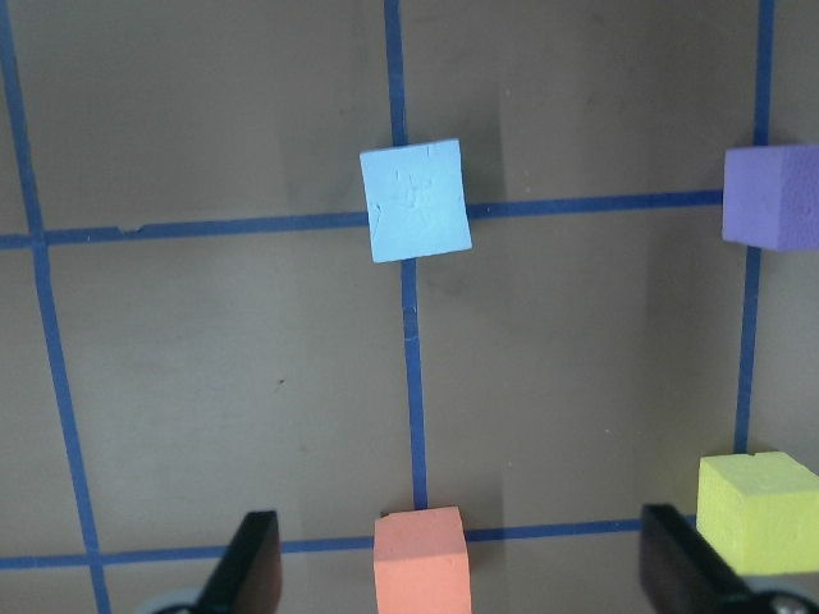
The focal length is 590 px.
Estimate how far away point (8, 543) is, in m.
0.439
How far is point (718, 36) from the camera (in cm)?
37.8
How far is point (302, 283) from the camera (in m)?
0.404
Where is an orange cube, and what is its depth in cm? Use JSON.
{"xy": [419, 555], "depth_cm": 38.6}
